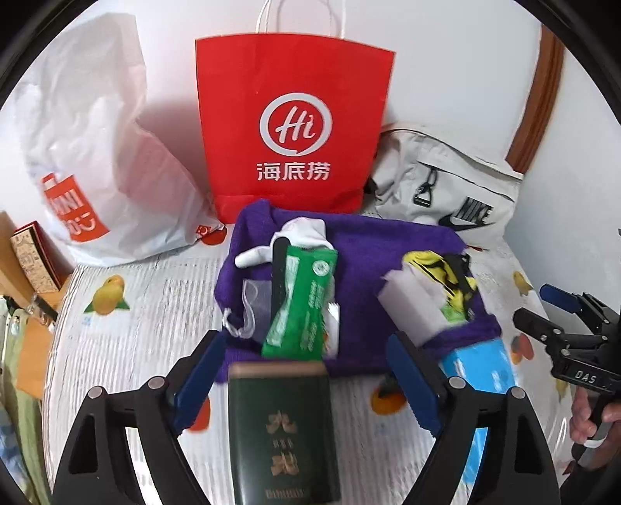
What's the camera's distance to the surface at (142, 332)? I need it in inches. From the lens, the surface at (142, 332) is about 8.9 in away.
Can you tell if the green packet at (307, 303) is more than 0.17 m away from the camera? Yes.
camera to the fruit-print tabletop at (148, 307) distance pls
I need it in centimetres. Looking through the camera, the fruit-print tabletop at (148, 307) is about 24.8 cm away.
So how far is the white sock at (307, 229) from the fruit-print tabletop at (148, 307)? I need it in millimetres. The distance separating the white sock at (307, 229) and the fruit-print tabletop at (148, 307) is roughly 220 mm.
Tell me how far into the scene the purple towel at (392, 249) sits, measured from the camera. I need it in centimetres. The purple towel at (392, 249) has a depth from the camera of 34.7 cm.
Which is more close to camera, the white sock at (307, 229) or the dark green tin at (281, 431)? Between the white sock at (307, 229) and the dark green tin at (281, 431), the one that comes first in depth is the dark green tin.
